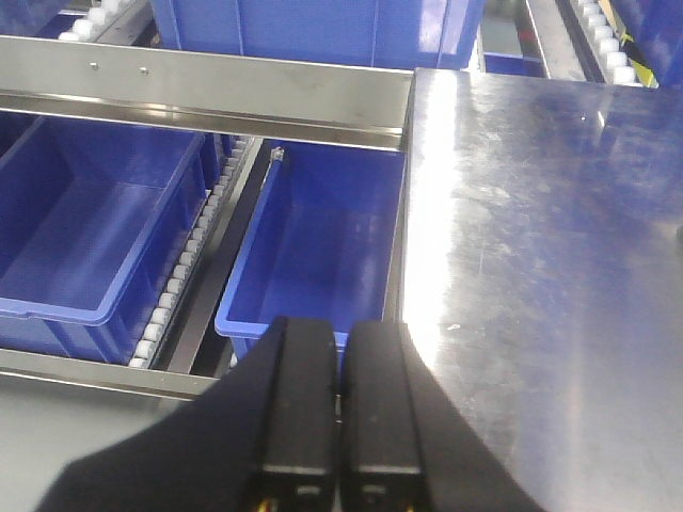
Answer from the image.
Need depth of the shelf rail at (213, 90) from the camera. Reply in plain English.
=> The shelf rail at (213, 90) sits 0.565 m from the camera.
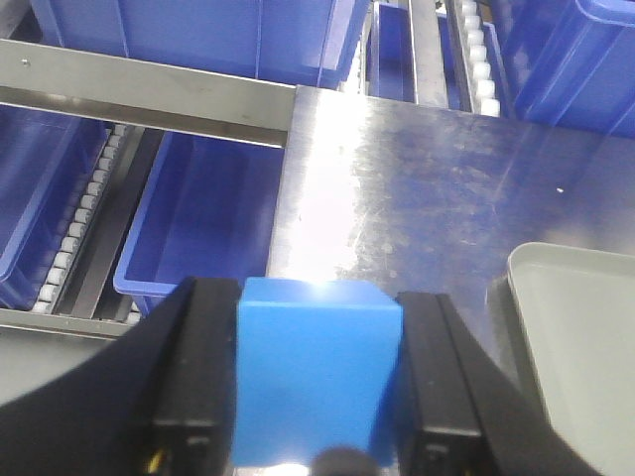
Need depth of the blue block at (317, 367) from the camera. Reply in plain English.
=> The blue block at (317, 367) sits 0.097 m from the camera.
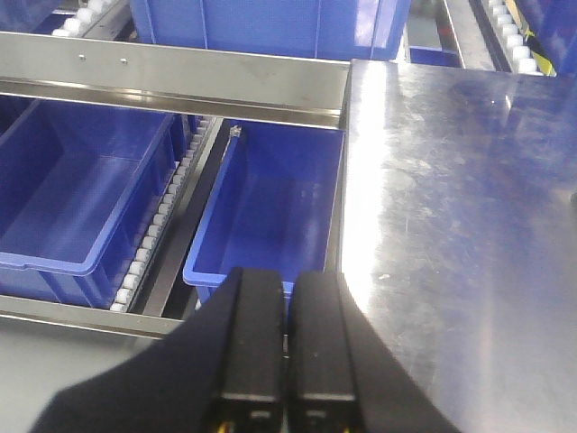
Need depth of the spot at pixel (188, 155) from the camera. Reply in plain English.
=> The spot at pixel (188, 155) sits 1.241 m from the camera.
